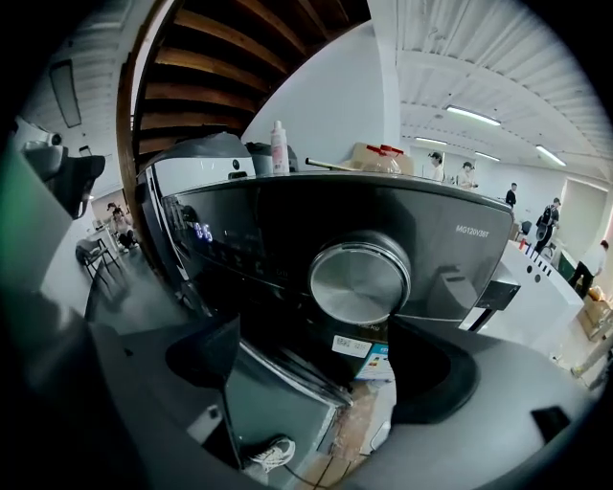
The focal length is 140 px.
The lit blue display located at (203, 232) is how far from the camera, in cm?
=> 15.6 centimeters
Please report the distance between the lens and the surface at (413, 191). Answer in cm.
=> 6.4 centimeters
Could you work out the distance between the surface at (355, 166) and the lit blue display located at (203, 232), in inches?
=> 50.4 inches
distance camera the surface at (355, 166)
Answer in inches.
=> 43.6 inches
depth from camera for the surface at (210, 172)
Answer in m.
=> 0.513 meters
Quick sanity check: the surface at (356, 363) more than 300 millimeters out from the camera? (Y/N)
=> N
